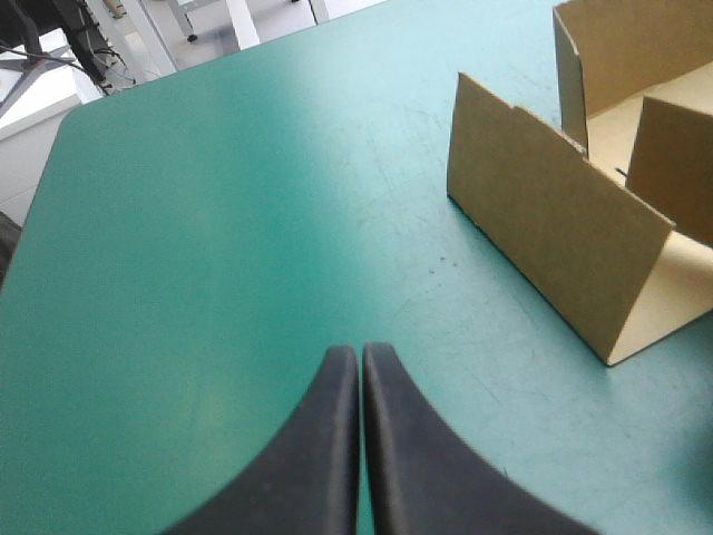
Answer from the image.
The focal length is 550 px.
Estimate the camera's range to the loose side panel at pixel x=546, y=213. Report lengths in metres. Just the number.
0.322
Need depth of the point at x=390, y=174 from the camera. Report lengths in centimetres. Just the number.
46.0
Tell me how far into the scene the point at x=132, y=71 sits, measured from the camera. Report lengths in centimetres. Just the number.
186.0
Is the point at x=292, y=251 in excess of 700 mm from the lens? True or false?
False
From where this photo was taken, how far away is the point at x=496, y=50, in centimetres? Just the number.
55.3
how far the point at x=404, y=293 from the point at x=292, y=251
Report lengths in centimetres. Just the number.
10.1
